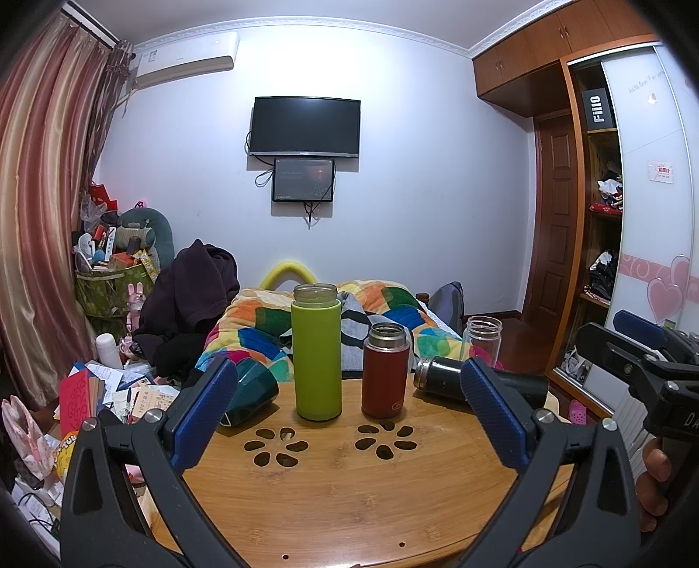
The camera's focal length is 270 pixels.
[request] what's the real distance the surface at (226, 175) to the surface at (478, 177)
I need it in m.
[reply] 1.95 m
[request] Check whether the surface at (575, 257) lies at a greater depth than the surface at (169, 257). Return a boolean.
[reply] False
[request] I want to know how far the surface at (545, 237) is from the camera. I need it in m.
[reply] 1.96 m
